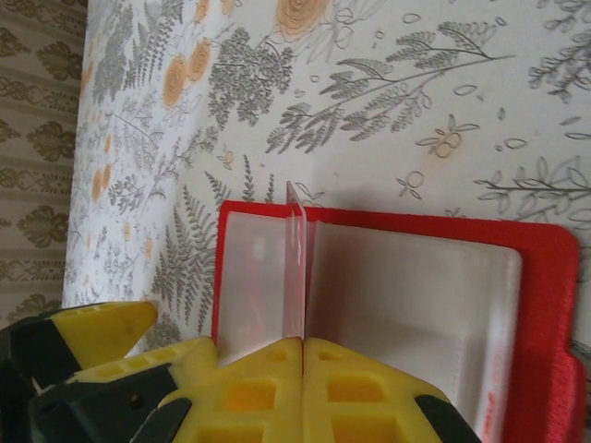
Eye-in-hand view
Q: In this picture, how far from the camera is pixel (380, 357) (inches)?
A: about 4.5in
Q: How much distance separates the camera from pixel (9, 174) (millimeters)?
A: about 551mm
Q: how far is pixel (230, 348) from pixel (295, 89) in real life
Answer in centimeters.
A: about 13.0cm
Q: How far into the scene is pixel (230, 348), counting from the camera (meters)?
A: about 0.180m
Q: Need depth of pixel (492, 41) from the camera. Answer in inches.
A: about 4.1in
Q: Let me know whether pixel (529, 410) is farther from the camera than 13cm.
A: no
